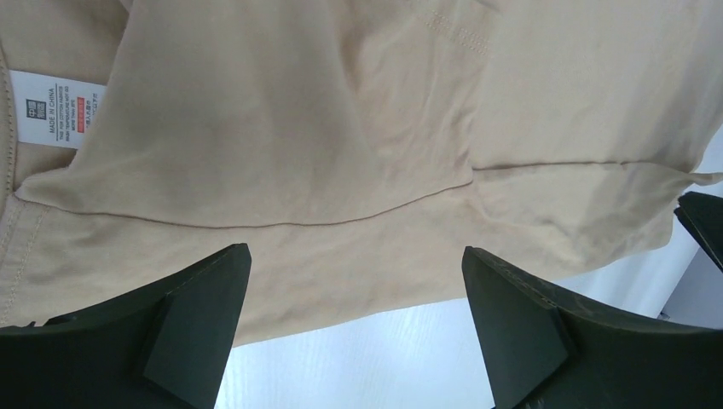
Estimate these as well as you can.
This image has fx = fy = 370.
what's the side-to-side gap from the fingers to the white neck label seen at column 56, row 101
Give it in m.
0.105 left
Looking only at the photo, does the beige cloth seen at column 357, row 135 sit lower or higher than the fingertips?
higher
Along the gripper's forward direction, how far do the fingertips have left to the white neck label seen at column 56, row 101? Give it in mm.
30
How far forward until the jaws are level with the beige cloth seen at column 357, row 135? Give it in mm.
72
